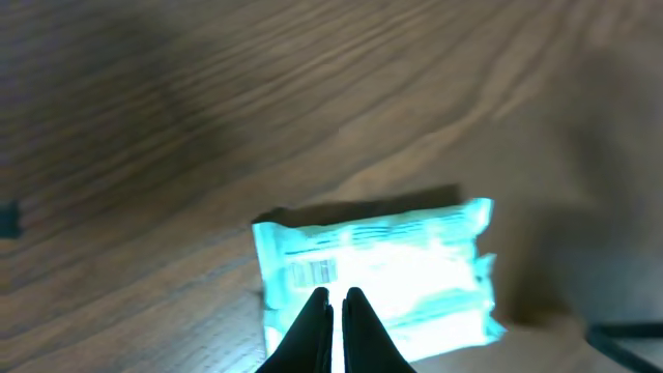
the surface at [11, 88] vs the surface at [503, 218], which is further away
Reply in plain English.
Seen from the camera, of the surface at [11, 88] and the surface at [503, 218] the further one is the surface at [503, 218].
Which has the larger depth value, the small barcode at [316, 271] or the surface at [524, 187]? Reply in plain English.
For the small barcode at [316, 271] versus the surface at [524, 187], the deeper object is the surface at [524, 187].
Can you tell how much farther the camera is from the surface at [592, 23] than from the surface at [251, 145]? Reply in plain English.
From the viewpoint, the surface at [592, 23] is farther than the surface at [251, 145] by approximately 0.087 m.
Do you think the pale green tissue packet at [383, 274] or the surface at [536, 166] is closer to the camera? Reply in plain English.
Of the two, the pale green tissue packet at [383, 274] and the surface at [536, 166], the one nearest the camera is the pale green tissue packet at [383, 274].
